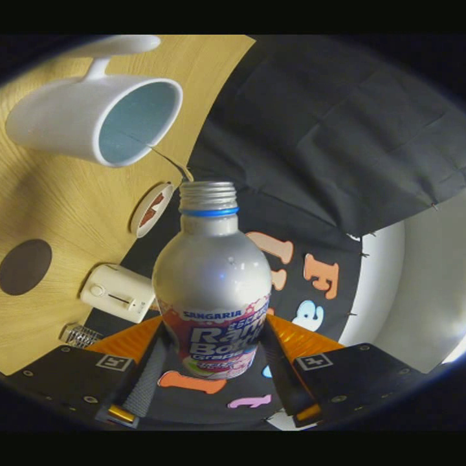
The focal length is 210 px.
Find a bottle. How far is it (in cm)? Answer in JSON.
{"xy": [211, 274], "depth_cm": 9.0}
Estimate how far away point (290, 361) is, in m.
0.078
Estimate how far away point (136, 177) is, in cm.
36.7
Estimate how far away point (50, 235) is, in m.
0.200
